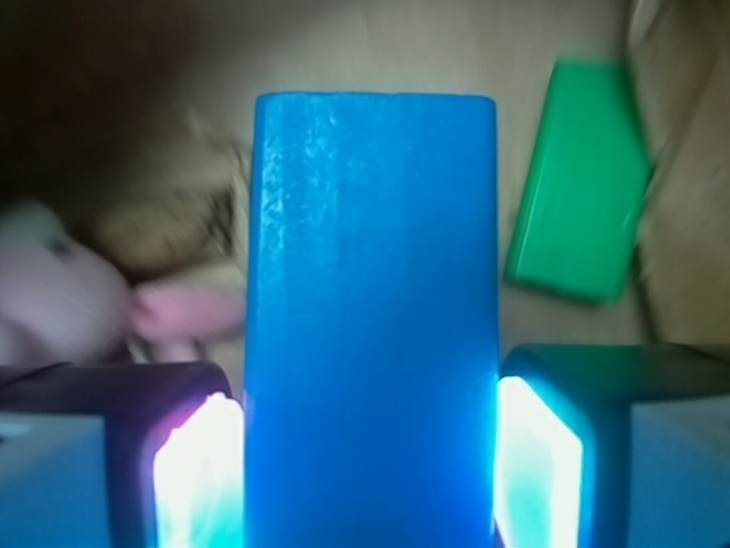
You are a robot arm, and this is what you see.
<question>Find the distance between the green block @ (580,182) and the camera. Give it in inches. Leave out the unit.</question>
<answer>4.4</answer>
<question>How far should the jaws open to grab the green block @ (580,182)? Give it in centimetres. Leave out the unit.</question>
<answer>2.8</answer>
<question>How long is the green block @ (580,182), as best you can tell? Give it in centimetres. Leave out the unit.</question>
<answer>6.3</answer>
